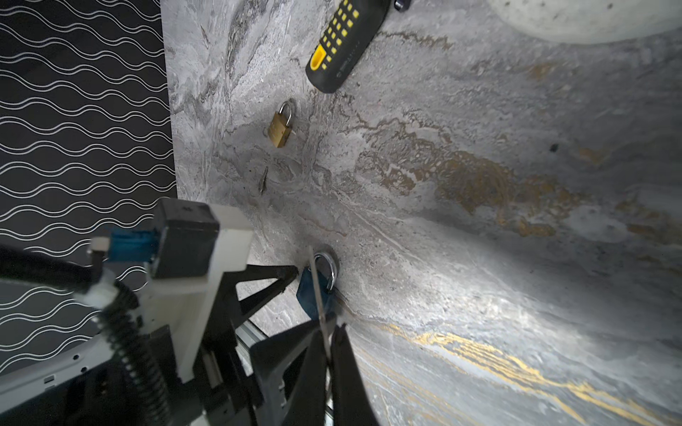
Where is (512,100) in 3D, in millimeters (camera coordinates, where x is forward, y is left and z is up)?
(112, -87, 47)

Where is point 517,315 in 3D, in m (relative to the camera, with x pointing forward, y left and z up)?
(0.118, -0.094, -0.050)

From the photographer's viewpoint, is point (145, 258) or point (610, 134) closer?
point (610, 134)

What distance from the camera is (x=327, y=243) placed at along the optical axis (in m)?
0.216

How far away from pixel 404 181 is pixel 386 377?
0.141 meters

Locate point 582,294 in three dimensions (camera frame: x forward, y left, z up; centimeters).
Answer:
(10.1, -10.8, -3.5)

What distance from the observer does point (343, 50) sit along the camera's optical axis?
0.507 ft

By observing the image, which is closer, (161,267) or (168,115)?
(161,267)

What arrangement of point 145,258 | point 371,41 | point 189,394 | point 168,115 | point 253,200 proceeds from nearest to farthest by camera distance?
point 145,258 < point 189,394 < point 371,41 < point 253,200 < point 168,115

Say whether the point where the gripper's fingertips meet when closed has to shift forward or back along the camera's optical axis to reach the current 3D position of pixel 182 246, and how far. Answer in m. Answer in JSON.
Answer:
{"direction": "forward", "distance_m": 0.020}

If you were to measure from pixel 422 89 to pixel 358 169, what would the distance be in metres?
0.065

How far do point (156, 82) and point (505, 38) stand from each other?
0.783m

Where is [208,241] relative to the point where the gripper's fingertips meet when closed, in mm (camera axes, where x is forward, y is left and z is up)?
(26, 60, 34)

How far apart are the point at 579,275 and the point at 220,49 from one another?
0.432m

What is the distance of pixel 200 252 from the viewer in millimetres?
121

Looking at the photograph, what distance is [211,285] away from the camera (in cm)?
13.0

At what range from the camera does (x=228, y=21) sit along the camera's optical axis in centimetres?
31.8

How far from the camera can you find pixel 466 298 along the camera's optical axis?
13.5cm

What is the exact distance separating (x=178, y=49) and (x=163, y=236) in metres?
0.550

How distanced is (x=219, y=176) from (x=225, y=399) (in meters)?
0.323

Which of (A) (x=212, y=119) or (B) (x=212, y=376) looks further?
(A) (x=212, y=119)

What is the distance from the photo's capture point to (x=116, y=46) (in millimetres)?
572

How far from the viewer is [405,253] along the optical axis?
161 millimetres

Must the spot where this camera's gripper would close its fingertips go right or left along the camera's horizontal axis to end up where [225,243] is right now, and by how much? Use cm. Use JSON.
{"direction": "left", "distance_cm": 5.4}

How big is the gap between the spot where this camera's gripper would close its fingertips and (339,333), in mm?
12

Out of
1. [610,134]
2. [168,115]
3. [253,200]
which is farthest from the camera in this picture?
[168,115]

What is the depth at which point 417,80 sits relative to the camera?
0.144 meters
